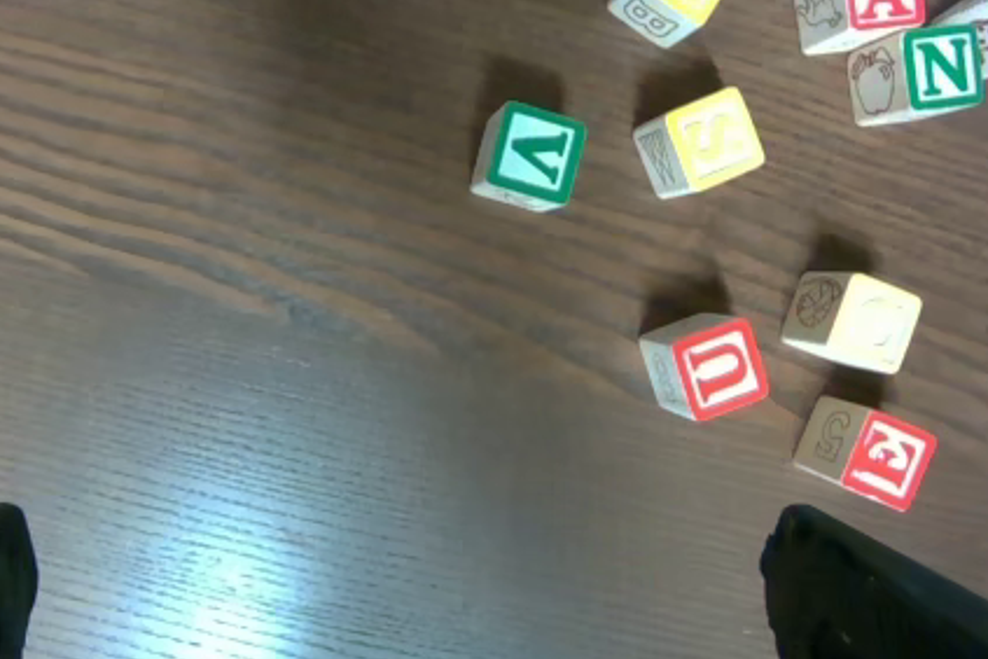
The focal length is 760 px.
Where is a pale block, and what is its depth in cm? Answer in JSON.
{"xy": [531, 153], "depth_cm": 26.3}
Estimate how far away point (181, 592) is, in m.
0.286
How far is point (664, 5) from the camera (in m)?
0.269
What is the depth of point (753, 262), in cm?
30.1
